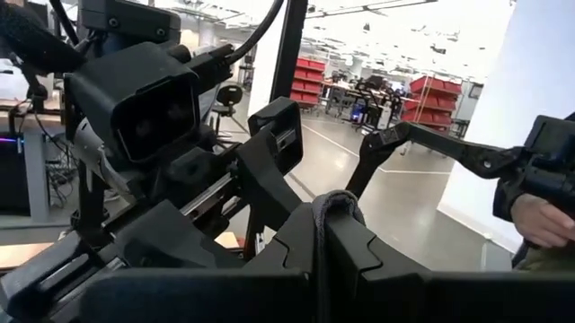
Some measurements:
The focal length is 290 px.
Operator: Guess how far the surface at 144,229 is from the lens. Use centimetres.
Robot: 13.4 centimetres
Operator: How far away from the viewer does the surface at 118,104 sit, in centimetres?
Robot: 13.4 centimetres
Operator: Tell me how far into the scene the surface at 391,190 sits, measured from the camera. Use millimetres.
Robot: 3549 millimetres
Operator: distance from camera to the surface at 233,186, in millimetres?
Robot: 180 millimetres
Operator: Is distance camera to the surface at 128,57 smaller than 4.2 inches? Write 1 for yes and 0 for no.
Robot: 0
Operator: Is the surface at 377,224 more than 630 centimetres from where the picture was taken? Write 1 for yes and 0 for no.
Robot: 0
